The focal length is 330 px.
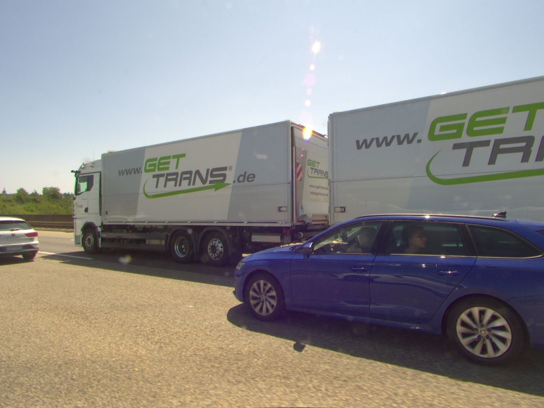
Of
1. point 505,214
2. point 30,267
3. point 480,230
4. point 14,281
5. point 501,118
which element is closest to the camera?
point 480,230

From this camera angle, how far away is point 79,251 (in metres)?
13.9

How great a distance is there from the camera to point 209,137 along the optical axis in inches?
378

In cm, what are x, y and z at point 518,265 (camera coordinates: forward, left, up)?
(304, -236, -57)

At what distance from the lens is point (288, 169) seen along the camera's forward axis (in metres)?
8.23

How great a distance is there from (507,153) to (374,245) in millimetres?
3349

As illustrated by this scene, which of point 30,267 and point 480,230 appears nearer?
point 480,230

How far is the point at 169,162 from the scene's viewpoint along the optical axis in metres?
10.7

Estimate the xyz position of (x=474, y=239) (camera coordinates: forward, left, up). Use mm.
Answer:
(3334, -2099, -357)

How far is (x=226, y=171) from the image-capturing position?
9254mm

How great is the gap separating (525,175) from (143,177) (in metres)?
10.4

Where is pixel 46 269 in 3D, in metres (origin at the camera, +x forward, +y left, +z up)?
(9.51, 6.17, -1.72)

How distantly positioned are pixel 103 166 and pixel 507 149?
12.5m

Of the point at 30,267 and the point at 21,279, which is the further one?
the point at 30,267

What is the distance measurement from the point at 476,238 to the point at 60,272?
375 inches

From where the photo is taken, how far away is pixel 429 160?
6270mm

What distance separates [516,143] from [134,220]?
10768 millimetres

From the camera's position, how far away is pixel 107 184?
41.2 feet

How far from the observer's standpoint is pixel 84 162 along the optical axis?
13669mm

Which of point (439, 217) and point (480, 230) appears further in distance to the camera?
point (439, 217)

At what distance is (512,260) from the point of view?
314cm

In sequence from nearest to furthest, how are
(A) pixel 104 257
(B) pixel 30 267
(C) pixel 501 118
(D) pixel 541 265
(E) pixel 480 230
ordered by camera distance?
(D) pixel 541 265, (E) pixel 480 230, (C) pixel 501 118, (B) pixel 30 267, (A) pixel 104 257

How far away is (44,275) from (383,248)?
8344 millimetres
